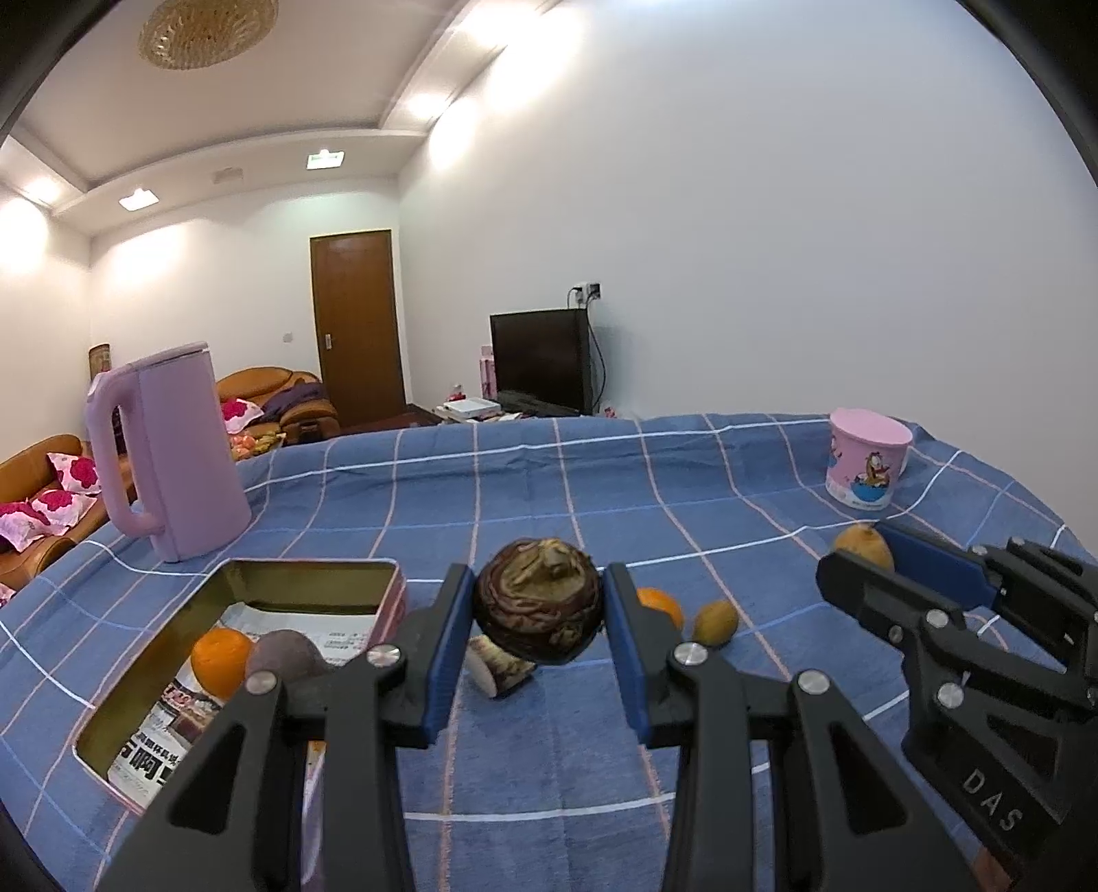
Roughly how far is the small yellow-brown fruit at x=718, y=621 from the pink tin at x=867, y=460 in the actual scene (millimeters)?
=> 267 millimeters.
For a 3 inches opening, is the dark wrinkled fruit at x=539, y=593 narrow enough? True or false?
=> True.
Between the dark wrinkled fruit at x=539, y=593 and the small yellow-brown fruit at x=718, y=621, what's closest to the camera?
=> The dark wrinkled fruit.
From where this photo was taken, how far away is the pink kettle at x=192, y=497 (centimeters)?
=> 32.2 centimeters.
